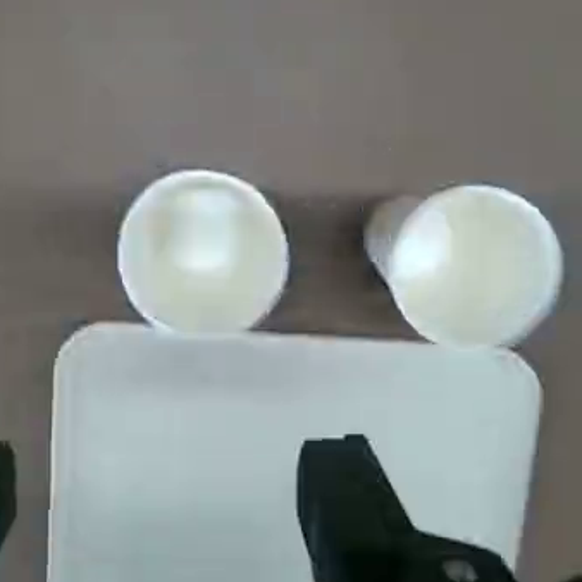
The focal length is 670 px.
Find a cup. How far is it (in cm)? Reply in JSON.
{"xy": [467, 255], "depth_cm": 38.6}
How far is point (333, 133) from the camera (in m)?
0.406
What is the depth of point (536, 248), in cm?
31.6
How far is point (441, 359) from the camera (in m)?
0.421
